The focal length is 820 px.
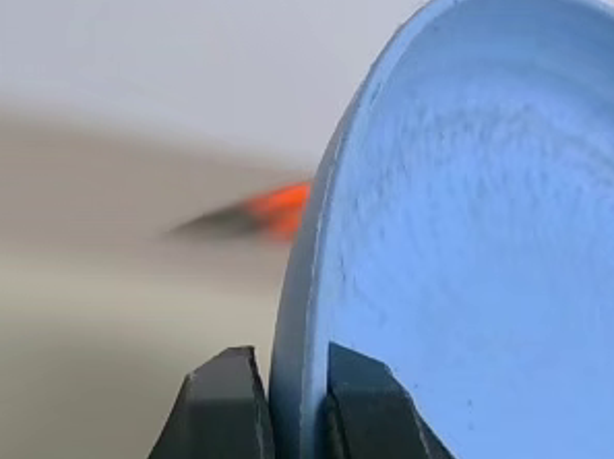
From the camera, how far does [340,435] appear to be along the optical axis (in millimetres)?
75

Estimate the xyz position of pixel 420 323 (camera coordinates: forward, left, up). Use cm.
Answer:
(13.8, -1.8, -1.6)

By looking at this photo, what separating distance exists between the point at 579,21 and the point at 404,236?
0.070 m

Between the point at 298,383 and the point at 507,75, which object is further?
the point at 507,75

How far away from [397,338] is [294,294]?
0.046 meters

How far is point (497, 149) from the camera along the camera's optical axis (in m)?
0.169

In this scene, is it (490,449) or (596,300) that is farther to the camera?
(596,300)

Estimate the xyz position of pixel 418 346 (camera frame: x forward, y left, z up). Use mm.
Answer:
(135, -18, -19)

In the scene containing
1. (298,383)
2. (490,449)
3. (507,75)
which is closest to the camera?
(298,383)

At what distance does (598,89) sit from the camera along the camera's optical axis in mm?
193

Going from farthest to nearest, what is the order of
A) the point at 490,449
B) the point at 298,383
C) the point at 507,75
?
1. the point at 507,75
2. the point at 490,449
3. the point at 298,383

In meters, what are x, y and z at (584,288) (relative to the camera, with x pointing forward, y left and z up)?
(0.179, -0.057, -0.013)

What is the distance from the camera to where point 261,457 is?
7.1 centimetres

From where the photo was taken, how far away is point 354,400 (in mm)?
78

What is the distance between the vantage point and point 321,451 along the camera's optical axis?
0.253 feet

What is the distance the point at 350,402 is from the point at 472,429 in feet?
0.214

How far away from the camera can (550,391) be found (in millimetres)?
157

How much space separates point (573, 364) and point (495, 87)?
0.057 m

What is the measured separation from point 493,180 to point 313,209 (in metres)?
0.080

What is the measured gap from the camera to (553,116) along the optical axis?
0.184 meters

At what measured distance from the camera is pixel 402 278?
0.139 m

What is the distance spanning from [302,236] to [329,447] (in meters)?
0.027
